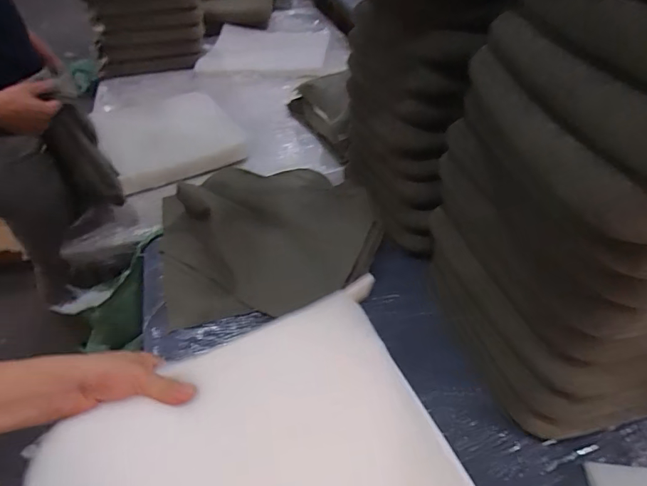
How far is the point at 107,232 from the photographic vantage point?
111.4 cm

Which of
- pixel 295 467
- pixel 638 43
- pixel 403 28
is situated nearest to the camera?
pixel 638 43

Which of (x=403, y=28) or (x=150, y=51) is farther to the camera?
(x=150, y=51)

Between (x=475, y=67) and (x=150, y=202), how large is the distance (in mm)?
935

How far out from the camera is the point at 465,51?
2.342ft

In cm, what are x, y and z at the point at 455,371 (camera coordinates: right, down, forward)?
(24.8, 24.2, 80.4)

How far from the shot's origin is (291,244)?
1.03 meters

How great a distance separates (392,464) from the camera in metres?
0.48

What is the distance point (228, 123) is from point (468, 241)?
1014 mm

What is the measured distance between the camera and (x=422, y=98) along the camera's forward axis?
825 millimetres

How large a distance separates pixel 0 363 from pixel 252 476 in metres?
0.28

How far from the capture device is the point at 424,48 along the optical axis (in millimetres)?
774

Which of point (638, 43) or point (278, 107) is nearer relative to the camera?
point (638, 43)

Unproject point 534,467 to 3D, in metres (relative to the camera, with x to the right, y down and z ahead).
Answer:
(0.335, 0.357, 0.677)

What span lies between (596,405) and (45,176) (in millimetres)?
1197

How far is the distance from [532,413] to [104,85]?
201.6 centimetres

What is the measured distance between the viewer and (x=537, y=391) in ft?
2.20

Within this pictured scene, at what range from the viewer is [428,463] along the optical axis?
482 mm

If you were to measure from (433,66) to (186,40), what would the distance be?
1.59 meters

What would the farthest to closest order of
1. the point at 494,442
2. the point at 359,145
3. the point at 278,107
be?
the point at 278,107
the point at 359,145
the point at 494,442

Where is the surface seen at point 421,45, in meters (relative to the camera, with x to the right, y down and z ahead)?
(0.177, -0.356, 0.779)

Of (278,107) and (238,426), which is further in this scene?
(278,107)

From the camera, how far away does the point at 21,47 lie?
0.92 meters
